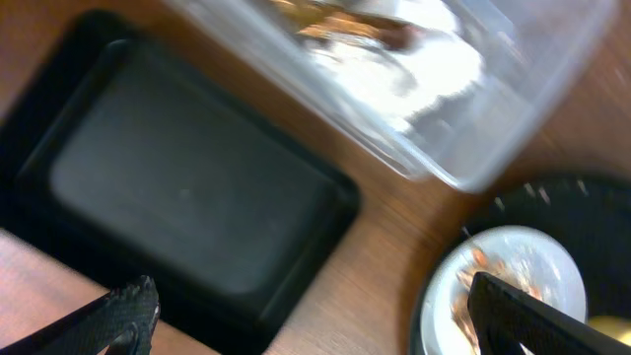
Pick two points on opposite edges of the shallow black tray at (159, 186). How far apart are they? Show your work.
Actual size: about 27.7 cm
Opposite edges: (23, 96), (305, 287)
Apparent size = sqrt((305 - 23)^2 + (287 - 96)^2) = 341 px
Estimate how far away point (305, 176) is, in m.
0.308
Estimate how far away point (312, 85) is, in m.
0.299
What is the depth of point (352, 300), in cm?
32.7
